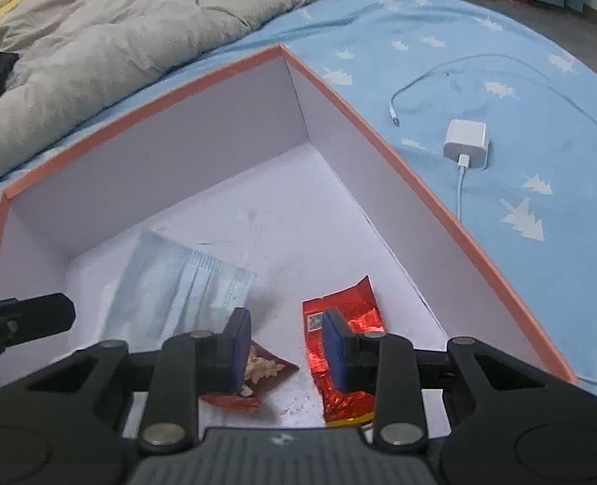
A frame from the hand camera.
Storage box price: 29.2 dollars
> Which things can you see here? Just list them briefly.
Gripper, box, face mask, red packets, charger, cable, bedding
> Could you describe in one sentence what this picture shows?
A black robot gripper is positioned over an open white box with an orange-pink rim, which holds a light blue face mask and red packets and sits on a blue patterned sheet.
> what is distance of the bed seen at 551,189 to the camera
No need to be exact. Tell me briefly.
31cm.
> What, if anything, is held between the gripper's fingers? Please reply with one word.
Nothing
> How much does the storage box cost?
The storage box costs 29.2 dollars.
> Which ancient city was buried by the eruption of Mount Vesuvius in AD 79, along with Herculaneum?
Pompeii
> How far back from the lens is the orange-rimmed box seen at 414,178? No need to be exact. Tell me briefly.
Roughly 20cm.
